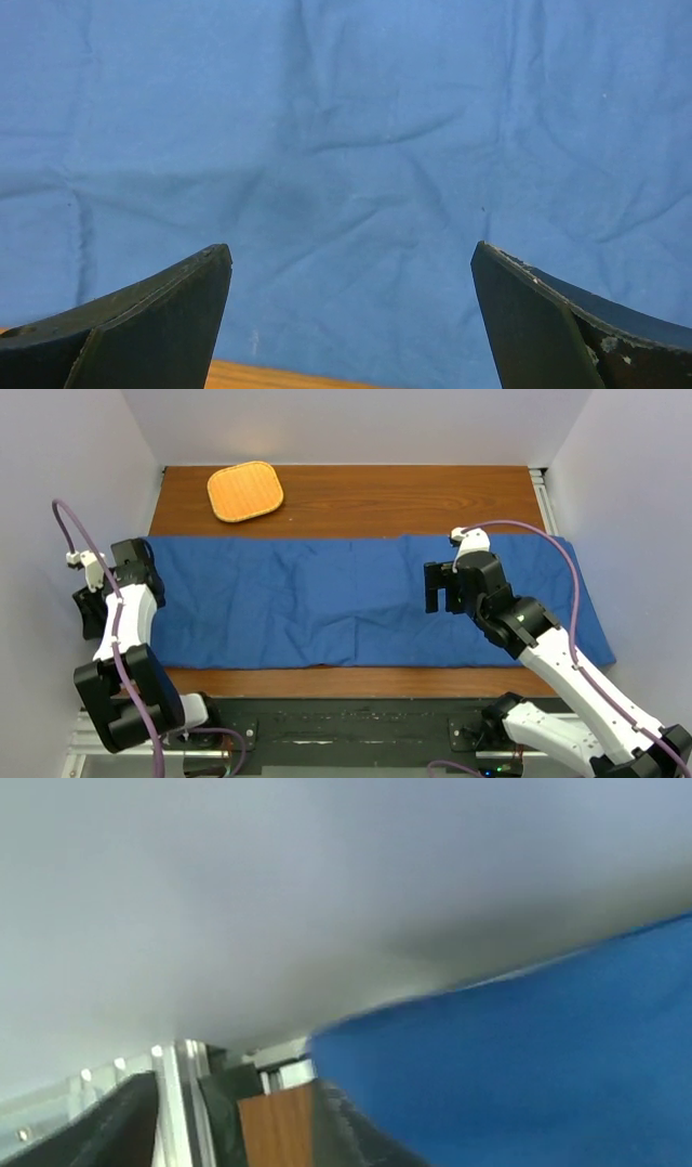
**Question:** How far must I push the gripper forward so the fingertips line up with the blue cloth at 569,1083?
A: 0.029 m
B: 0.017 m
C: 0.010 m
D: 0.049 m
**Answer:** D

**Question:** side-to-side offset of the blue cloth at 569,1083 from fingertips
A: right: 0.126 m
B: left: 0.126 m
**Answer:** A

